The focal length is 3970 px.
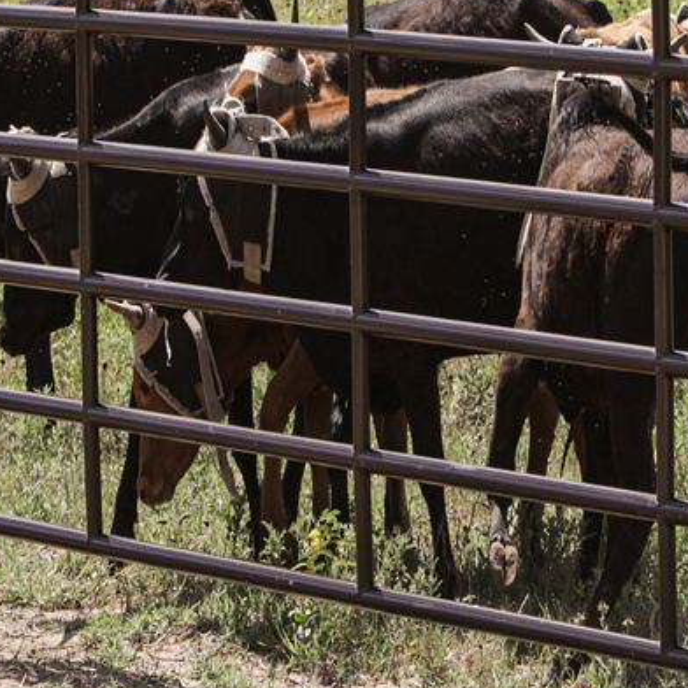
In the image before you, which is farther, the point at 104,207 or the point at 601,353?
the point at 104,207

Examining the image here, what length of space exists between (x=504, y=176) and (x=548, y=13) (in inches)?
117

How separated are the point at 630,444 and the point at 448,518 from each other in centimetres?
252

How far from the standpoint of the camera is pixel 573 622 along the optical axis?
11279 millimetres

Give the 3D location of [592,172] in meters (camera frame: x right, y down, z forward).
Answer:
(0.67, -0.46, 10.62)

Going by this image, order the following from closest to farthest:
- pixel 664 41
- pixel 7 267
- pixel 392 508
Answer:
pixel 664 41
pixel 7 267
pixel 392 508

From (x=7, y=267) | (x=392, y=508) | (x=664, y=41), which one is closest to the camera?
(x=664, y=41)

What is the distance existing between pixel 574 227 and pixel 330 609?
50.5 inches

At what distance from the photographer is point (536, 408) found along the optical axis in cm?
1221

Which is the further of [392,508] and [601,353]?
[392,508]

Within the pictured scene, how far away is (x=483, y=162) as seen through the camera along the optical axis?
11617 mm

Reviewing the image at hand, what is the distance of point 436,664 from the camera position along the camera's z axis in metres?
10.4

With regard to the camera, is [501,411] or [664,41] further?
[501,411]

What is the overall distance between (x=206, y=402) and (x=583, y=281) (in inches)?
60.0

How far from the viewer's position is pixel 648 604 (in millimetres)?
11112

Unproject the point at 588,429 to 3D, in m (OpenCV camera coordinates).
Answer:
(0.69, 0.24, 11.23)

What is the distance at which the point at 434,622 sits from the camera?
9.60 metres

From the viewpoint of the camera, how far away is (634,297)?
1018 centimetres

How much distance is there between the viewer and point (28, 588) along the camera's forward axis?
38.2ft

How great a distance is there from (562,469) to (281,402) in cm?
99

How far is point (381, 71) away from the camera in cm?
1537

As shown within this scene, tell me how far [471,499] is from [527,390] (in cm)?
210

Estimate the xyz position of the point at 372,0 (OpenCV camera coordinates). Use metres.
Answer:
(0.20, -2.38, 27.48)
